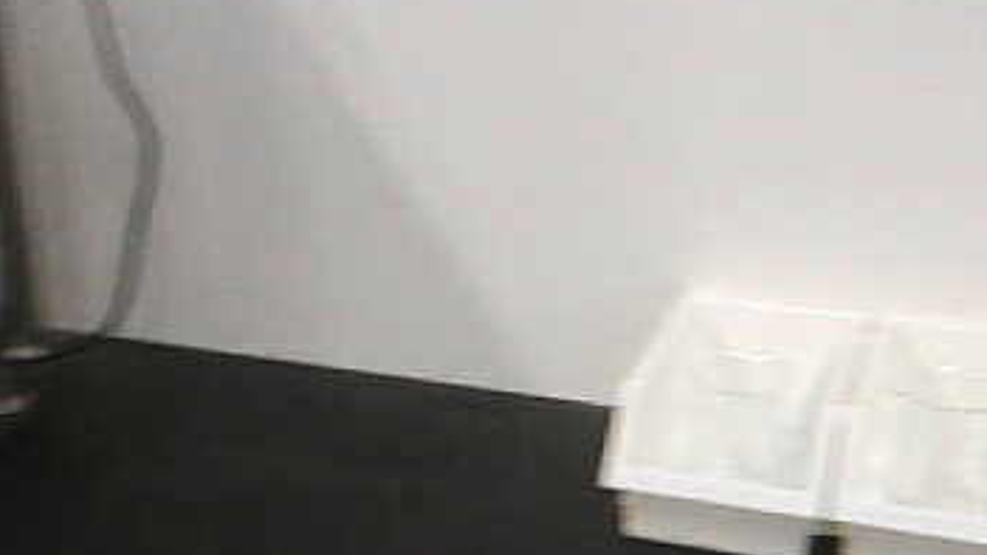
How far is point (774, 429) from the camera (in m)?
1.146
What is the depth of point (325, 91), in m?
1.200
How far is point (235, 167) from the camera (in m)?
1.253
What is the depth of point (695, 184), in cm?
112.6
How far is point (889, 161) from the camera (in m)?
1.070
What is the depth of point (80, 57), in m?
1.277
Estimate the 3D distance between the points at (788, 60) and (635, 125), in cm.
13.5
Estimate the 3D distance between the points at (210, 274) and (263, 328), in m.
0.070
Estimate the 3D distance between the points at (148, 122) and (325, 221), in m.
0.199
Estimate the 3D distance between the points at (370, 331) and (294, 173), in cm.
15.7
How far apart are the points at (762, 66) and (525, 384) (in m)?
0.352
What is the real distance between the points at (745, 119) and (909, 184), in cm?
13.7
